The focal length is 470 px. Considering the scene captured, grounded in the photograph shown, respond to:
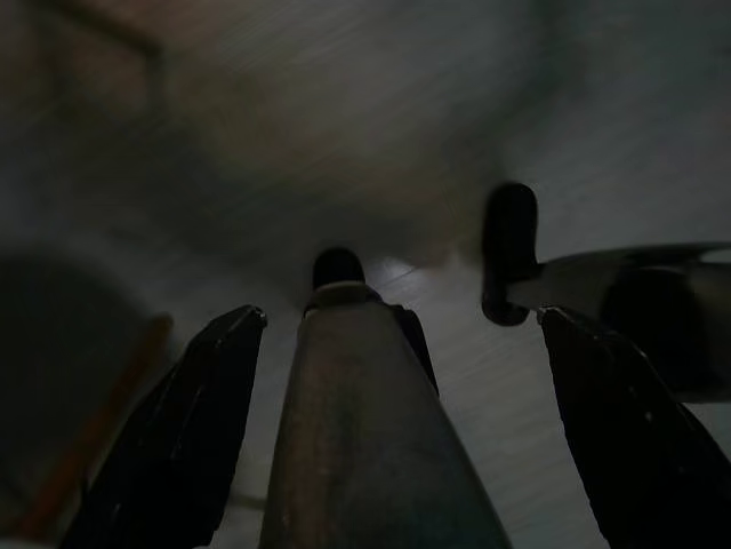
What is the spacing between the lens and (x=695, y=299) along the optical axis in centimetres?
26.6

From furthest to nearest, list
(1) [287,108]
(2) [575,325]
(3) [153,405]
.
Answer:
(1) [287,108] > (2) [575,325] > (3) [153,405]

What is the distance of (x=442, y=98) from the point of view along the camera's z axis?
561mm

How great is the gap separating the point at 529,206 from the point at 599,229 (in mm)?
110

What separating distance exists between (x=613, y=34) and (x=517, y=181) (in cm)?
20.4

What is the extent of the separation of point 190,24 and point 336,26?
16.6 cm

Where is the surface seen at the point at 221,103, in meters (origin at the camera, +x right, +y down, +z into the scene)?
(-0.174, -0.199, 0.545)

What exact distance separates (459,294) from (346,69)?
0.316 m

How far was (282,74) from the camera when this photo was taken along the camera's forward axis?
544 mm

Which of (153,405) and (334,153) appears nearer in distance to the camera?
(153,405)

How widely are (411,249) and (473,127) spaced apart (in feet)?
0.556

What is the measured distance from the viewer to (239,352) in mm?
93

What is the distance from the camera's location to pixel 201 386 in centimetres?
7.7

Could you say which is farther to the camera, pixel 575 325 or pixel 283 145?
pixel 283 145

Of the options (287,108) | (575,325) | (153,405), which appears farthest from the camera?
(287,108)

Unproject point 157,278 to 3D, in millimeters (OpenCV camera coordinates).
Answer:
(-269, 7, 588)

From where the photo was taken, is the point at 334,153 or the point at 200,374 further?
the point at 334,153

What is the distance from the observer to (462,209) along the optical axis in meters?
0.597

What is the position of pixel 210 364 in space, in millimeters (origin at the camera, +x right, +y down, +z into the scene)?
(-28, 16, 81)

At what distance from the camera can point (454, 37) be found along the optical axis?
54.5 cm

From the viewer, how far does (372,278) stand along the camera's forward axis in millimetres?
609

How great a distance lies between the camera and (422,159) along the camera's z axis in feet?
1.892

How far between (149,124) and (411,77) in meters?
0.315
